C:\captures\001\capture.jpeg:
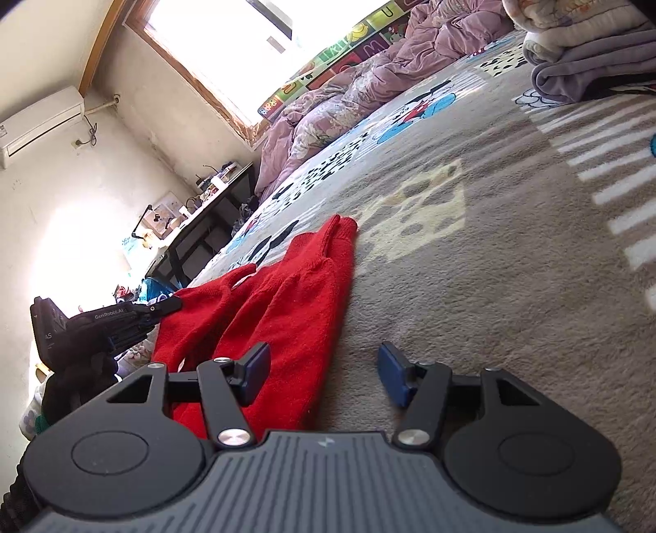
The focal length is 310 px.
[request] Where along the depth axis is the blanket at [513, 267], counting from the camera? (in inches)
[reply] 4.9
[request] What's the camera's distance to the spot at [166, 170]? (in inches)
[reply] 85.3
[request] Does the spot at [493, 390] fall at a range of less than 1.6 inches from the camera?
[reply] No.
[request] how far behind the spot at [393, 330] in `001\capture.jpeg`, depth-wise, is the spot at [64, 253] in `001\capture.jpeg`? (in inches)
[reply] 49.4
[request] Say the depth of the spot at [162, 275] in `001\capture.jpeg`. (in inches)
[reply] 59.3
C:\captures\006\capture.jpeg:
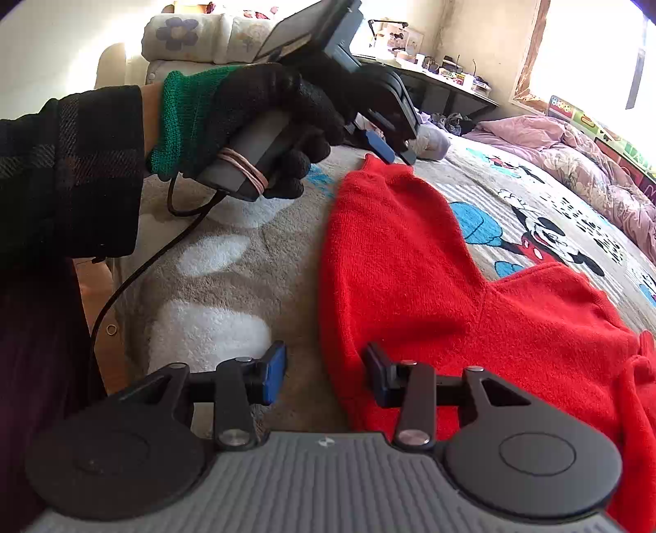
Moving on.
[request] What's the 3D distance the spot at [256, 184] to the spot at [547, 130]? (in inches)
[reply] 64.7
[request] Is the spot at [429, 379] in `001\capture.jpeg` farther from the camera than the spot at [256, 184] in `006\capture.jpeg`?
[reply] No.
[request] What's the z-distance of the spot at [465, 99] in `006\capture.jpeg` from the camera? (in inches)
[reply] 64.3
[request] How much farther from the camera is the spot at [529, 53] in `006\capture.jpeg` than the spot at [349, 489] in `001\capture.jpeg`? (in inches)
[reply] 43.6
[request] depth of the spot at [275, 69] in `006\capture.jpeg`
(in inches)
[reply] 6.1
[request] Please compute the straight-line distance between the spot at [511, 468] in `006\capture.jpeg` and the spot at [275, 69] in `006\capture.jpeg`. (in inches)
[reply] 8.3
